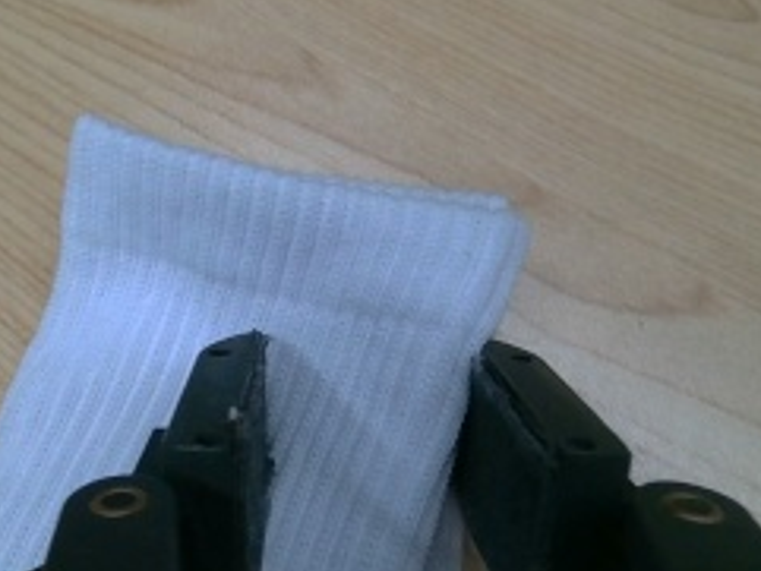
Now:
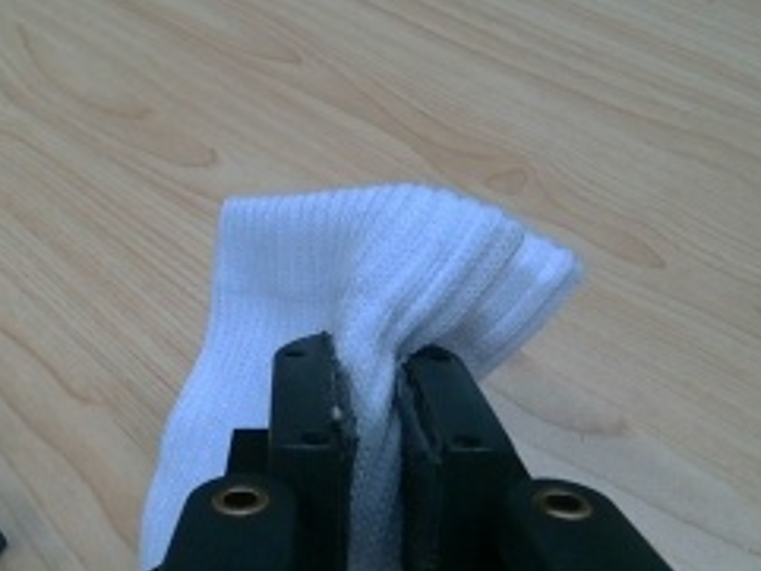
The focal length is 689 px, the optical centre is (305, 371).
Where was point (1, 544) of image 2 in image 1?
moved
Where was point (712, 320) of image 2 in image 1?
out of view
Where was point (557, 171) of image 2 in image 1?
out of view
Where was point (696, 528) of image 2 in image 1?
out of view
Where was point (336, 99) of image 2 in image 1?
out of view
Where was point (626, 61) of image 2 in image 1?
out of view
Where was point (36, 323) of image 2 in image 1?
out of view
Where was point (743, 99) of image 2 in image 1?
out of view
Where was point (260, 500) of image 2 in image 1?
on the gripper
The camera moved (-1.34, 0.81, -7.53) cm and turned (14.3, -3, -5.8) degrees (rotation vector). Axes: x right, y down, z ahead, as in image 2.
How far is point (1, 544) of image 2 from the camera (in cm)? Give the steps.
Match in image 1: it moved, so can't triangulate
Depth by eye: about 17.7 cm
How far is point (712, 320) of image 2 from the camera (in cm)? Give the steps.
Match in image 1: out of view, so can't triangulate
Depth by eye: about 20.1 cm
